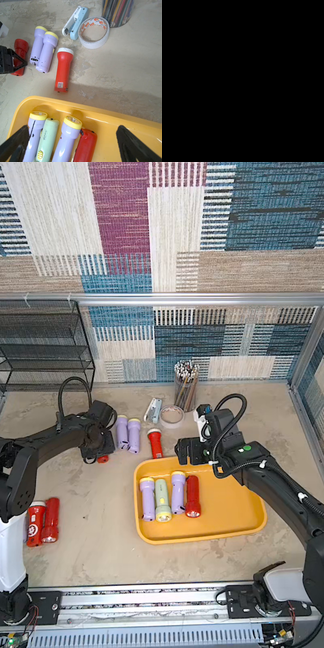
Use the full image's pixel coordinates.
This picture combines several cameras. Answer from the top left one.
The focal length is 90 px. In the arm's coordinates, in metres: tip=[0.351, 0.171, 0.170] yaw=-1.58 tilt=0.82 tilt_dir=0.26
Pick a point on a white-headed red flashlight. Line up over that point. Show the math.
White-headed red flashlight: pixel (64, 67)
Where the gripper would land: (90, 120)
Gap right in the image ≈ -0.062 m
Gap up in the image ≈ 0.132 m
Image right, in the arm's axes = (cos(yaw), sin(yaw)) = (cos(-1.58), sin(-1.58)) = (-0.009, -1.000)
Image up, in the arm's axes = (-sin(yaw), cos(yaw)) = (1.000, -0.009)
Move = gap right × image right + gap up × image up = -0.062 × (-0.009, -1.000) + 0.132 × (1.000, -0.009) = (0.133, 0.061) m
New position = tip + move = (0.351, 0.171) + (0.133, 0.061) = (0.484, 0.232) m
Length of the move = √(0.133² + 0.061²) = 0.146 m
Lined up already (within 0.02 m)? 0.146 ≥ 0.02, so no
